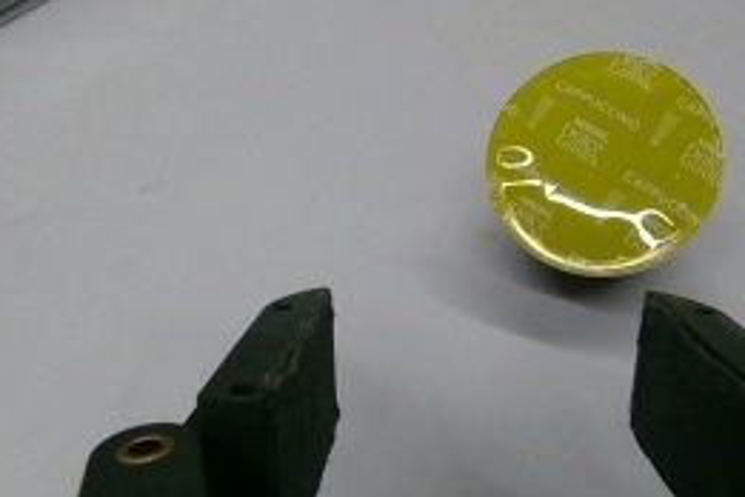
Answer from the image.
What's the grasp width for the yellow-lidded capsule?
The yellow-lidded capsule: about 5.2 cm.

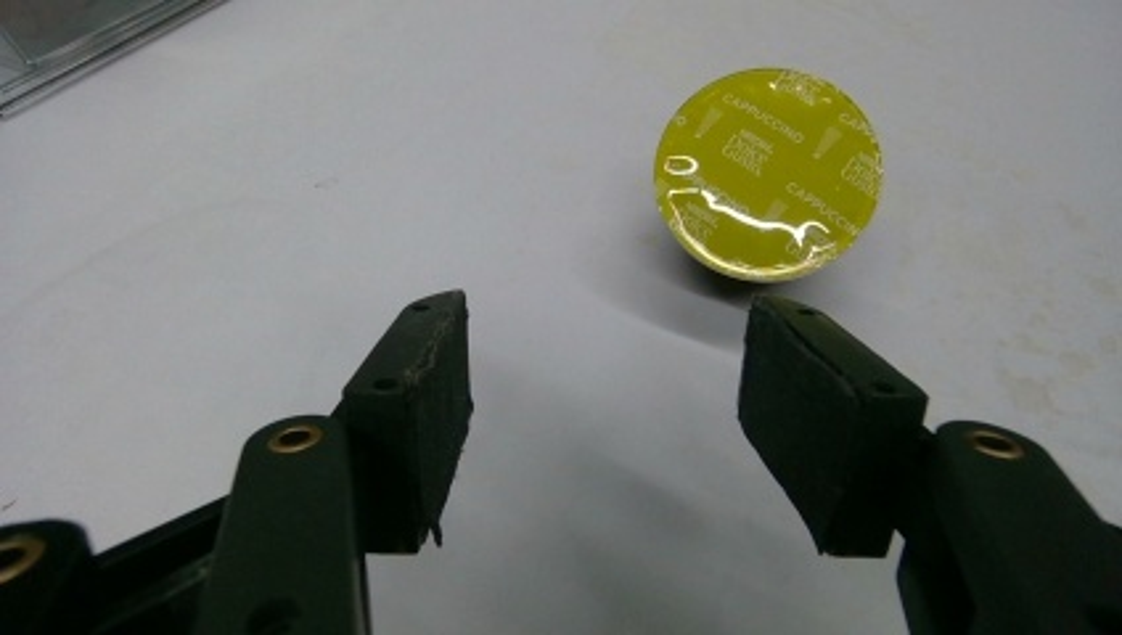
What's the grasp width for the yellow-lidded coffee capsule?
The yellow-lidded coffee capsule: about 5.3 cm.

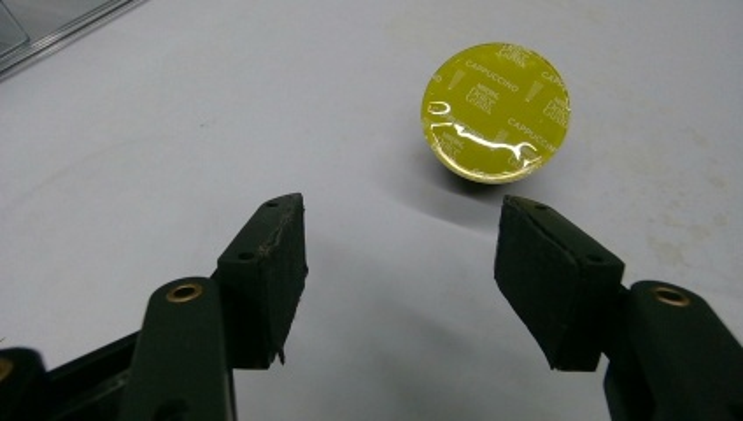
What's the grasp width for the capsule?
The capsule: about 5.4 cm.

